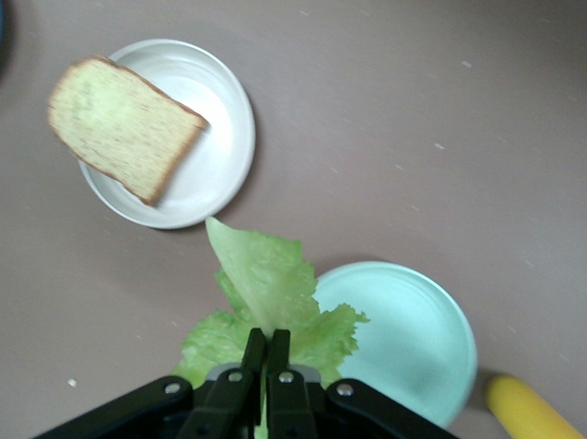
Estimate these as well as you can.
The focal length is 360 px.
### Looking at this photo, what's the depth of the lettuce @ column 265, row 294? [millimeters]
It's 167mm away.

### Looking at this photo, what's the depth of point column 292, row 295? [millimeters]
It's 171mm away.

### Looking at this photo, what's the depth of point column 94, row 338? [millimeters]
It's 430mm away.

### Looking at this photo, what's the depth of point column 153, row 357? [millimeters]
It's 423mm away.

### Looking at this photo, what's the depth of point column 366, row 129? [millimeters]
It's 381mm away.

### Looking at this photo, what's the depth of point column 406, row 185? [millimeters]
It's 379mm away.

